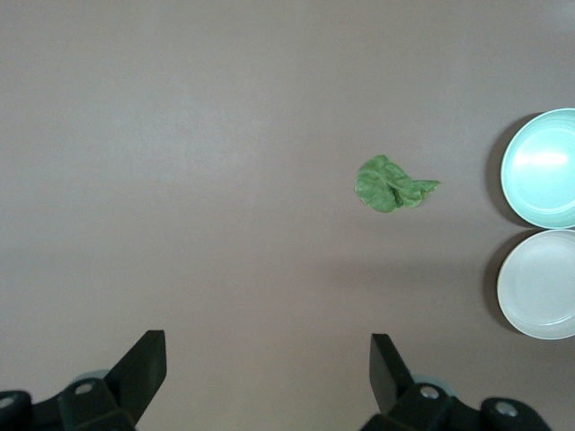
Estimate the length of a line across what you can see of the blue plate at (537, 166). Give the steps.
Physical span ≈ 18.2 cm
Edge pixels: (538, 117), (538, 225)
Apparent span = 225 - 117 = 108 px
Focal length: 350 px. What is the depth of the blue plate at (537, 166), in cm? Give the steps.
Depth = focal length * physical span / apparent span = 350 * 18.2 / 108 = 59.0 cm
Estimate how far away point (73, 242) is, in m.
0.626
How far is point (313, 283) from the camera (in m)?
0.630
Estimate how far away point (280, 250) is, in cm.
62.3
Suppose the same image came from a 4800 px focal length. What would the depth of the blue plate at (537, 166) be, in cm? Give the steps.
Depth = focal length * physical span / apparent span = 4800 * 18.2 / 108 = 808.9 cm
